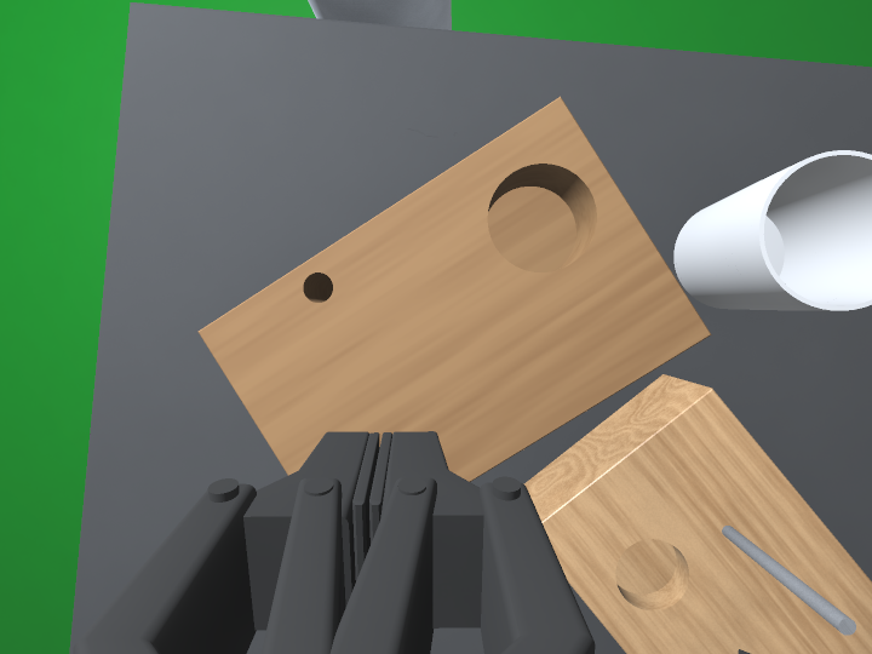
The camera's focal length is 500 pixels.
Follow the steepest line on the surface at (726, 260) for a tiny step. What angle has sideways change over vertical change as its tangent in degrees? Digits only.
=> 1
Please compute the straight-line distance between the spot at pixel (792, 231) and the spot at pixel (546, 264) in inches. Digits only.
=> 5.0
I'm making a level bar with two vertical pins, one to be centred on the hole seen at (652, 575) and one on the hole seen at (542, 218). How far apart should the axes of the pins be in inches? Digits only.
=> 6.1
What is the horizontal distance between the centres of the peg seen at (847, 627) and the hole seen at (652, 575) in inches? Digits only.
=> 1.4
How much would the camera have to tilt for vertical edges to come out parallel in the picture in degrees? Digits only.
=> 87
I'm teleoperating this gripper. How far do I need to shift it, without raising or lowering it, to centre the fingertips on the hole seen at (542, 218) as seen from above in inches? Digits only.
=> 3.4
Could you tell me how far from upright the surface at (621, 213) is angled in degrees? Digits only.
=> 90
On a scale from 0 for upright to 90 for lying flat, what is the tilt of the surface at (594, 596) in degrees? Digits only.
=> 90
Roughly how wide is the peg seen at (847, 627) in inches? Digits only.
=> 0.2
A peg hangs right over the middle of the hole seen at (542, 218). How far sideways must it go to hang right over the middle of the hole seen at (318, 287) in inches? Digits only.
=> 3.6
